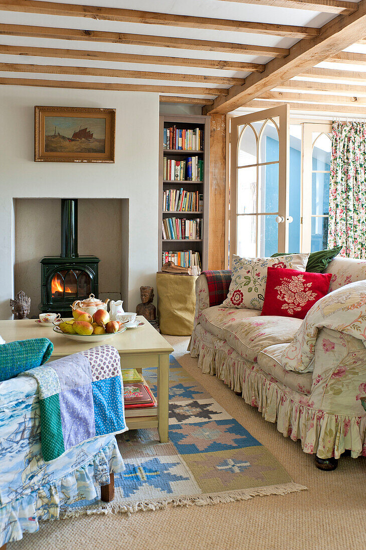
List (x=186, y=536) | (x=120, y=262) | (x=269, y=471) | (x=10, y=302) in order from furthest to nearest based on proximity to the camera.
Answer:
1. (x=120, y=262)
2. (x=10, y=302)
3. (x=269, y=471)
4. (x=186, y=536)

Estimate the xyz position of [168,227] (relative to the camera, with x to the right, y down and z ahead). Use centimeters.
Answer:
(-16, -54, 528)

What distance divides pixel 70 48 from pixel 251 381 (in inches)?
119

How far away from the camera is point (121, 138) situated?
4.80 metres

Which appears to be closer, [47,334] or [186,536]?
[186,536]

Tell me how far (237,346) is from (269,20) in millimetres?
2272

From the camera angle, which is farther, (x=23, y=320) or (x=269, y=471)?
(x=23, y=320)

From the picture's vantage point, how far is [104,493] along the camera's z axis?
1750 mm

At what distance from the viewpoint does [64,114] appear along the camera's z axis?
181 inches

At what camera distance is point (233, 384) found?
295 cm

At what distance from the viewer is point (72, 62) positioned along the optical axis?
412 centimetres

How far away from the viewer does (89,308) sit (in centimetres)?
252

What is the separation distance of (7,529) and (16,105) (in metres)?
4.20

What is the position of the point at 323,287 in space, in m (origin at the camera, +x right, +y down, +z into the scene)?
(0.91, 0.08, 3.01)

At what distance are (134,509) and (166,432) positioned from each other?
1.82ft

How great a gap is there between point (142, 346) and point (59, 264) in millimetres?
2640

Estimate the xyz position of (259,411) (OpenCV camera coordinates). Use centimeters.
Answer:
(42, 75, 256)

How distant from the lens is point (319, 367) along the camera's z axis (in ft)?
6.55

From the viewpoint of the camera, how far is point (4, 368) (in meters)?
1.31

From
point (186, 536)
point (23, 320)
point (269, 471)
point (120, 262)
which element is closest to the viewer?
point (186, 536)

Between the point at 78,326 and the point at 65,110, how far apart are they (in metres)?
3.02

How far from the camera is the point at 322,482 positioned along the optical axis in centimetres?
191

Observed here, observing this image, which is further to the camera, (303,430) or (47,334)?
(47,334)
